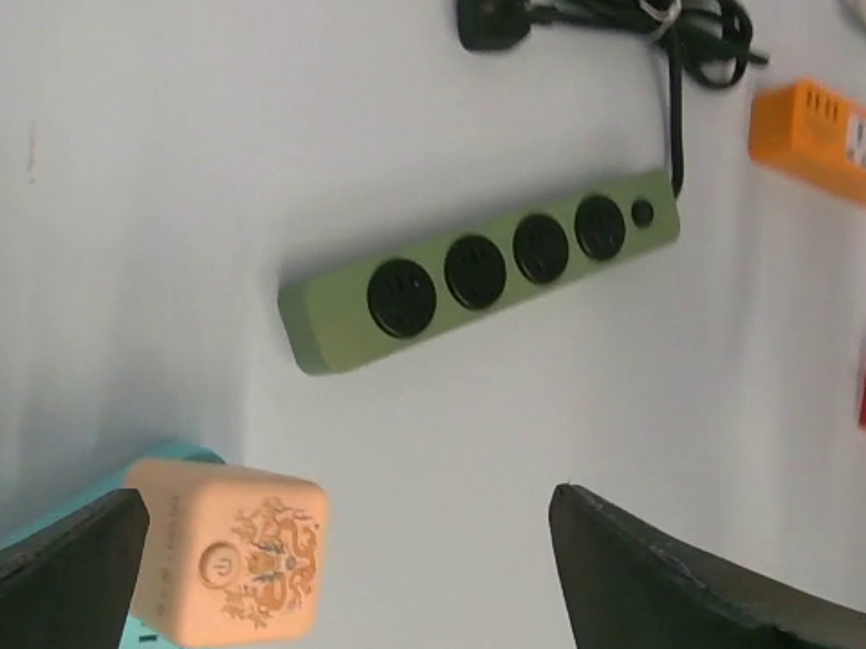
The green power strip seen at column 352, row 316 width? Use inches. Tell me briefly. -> Looks like 1.6 inches.
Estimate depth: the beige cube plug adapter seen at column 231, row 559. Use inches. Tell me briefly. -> About 8.7 inches.
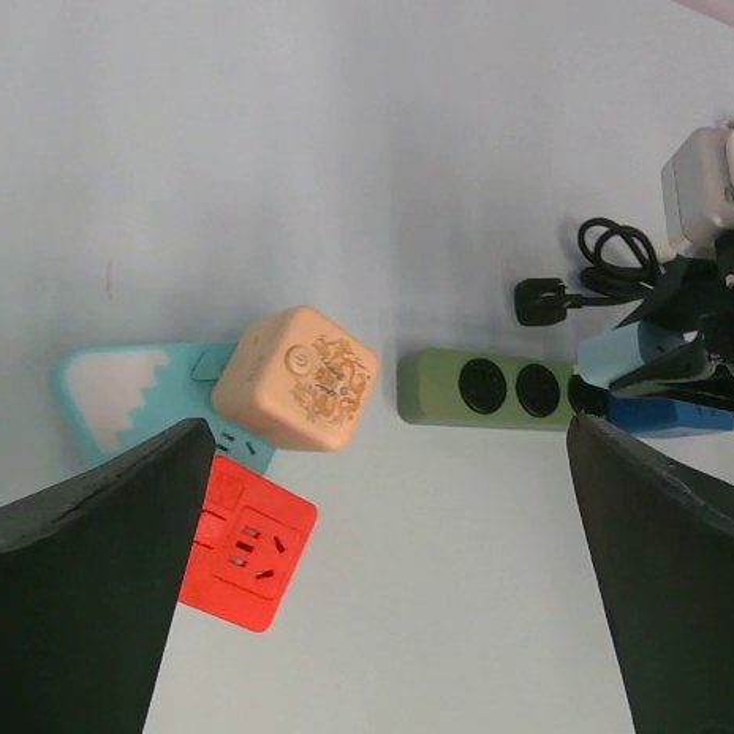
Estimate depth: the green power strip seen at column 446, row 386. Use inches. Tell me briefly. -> About 15.6 inches.
